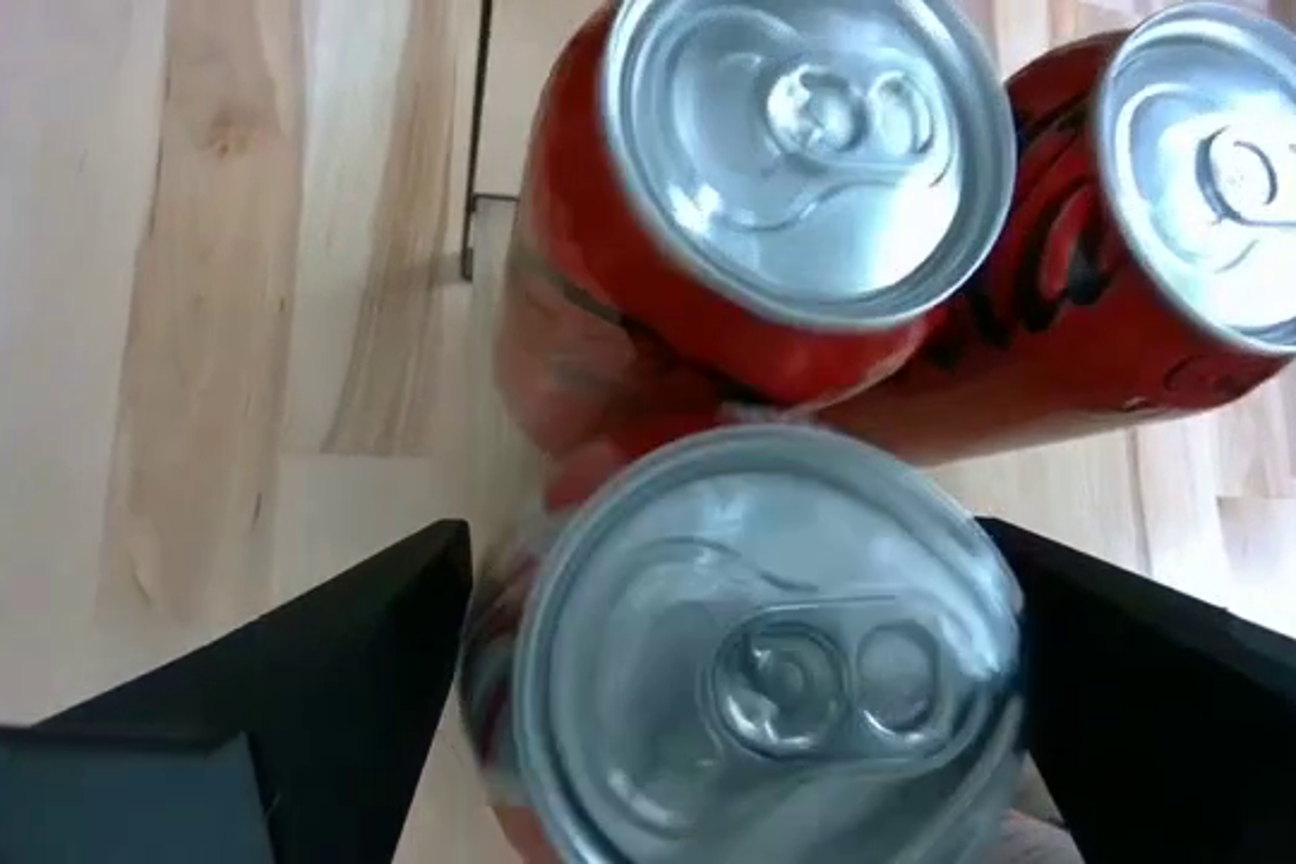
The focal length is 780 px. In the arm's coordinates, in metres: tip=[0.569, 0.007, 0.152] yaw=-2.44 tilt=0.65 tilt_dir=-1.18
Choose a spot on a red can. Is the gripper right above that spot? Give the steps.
Red can: pixel (752, 637)
Going straight down, the gripper lands at: (732, 562)
Gap right in the picture ≈ -0.006 m (measured in the arm's xy plane; from this camera angle, the point appears right of the landing spot)
Gap up in the picture ≈ -0.010 m
Picture right, in the arm's axes = (cos(yaw), sin(yaw)) = (cos(-2.44), sin(-2.44)) = (-0.764, -0.645)
Picture up, in the arm's axes = (-sin(yaw), cos(yaw)) = (0.645, -0.764)
Move = gap right × picture right + gap up × picture up = -0.006 × (-0.764, -0.645) + (-0.010) × (0.645, -0.764) = (-0.002, 0.012) m
New position = tip + move = (0.569, 0.007) + (-0.002, 0.012) = (0.567, 0.019) m
Distance to move = √((-0.002)² + 0.012²) = 0.012 m
Lined up (within 0.02 m)? 0.012 < 0.02, so yes
